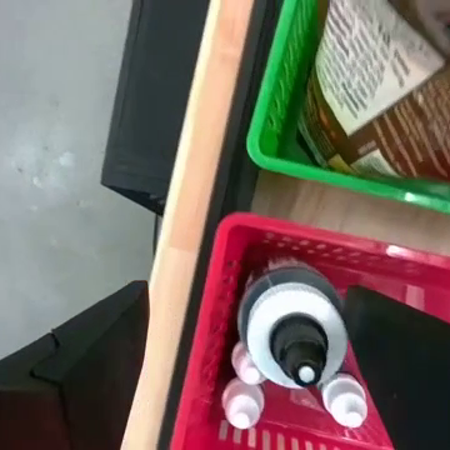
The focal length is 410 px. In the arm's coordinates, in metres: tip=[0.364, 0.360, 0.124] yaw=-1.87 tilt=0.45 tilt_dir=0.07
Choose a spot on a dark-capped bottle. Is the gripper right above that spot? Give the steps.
Dark-capped bottle: at (294, 330)
Spot straight below the gripper: (250, 297)
Offset right in the picture ≈ 0.012 m
Offset up in the picture ≈ -0.008 m
Picture right, in the arm's axes = (cos(yaw), sin(yaw)) = (cos(-1.87), sin(-1.87)) = (-0.295, -0.956)
Picture up, in the arm's axes = (-sin(yaw), cos(yaw)) = (0.956, -0.295)
Move = offset right · picture right + offset up · picture up = 0.012 · (-0.295, -0.956) + (-0.008) · (0.956, -0.295) = (-0.011, -0.009) m
Goal = tip + move = (0.364, 0.360) + (-0.011, -0.009) = (0.353, 0.351) m
Distance to move = √((-0.011)² + (-0.009)²) = 0.014 m
Lined up (within 0.02 m)? 0.014 < 0.02, so yes
